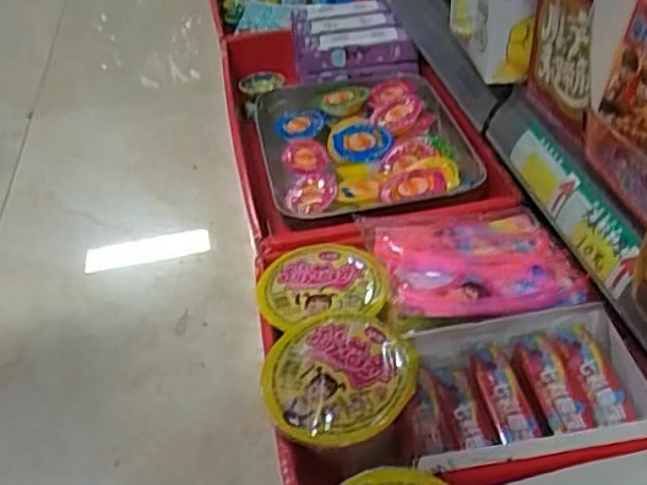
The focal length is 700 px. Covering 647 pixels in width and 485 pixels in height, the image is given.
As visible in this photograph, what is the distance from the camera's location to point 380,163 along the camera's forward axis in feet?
2.286

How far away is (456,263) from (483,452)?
0.526ft

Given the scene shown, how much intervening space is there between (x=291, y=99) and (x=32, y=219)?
0.337 meters

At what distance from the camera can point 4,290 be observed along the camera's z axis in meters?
0.711

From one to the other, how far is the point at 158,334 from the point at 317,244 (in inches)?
8.05

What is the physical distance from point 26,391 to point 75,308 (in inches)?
4.22

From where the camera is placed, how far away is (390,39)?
0.802 metres

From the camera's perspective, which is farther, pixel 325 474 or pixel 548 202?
pixel 548 202

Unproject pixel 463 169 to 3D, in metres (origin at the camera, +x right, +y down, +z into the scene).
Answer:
(0.133, -0.069, 0.654)

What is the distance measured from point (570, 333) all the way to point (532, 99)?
0.192 meters

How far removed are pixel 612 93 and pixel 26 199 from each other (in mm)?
700

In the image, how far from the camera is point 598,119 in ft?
1.433

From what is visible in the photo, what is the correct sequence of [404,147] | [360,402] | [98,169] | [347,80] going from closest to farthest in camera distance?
[360,402] < [404,147] < [347,80] < [98,169]

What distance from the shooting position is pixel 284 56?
860mm

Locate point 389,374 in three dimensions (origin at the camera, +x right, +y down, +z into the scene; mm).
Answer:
(39, 79, 417)

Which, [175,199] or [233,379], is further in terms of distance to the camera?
[175,199]

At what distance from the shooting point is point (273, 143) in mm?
770

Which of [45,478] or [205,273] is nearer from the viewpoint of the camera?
[45,478]

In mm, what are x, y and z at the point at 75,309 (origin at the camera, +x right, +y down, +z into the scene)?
(-241, 65, 684)

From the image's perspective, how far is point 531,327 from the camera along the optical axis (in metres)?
0.464

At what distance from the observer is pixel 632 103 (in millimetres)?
402

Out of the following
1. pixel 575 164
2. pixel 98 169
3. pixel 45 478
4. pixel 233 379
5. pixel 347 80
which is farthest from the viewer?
pixel 98 169

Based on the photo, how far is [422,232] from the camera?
0.539 m
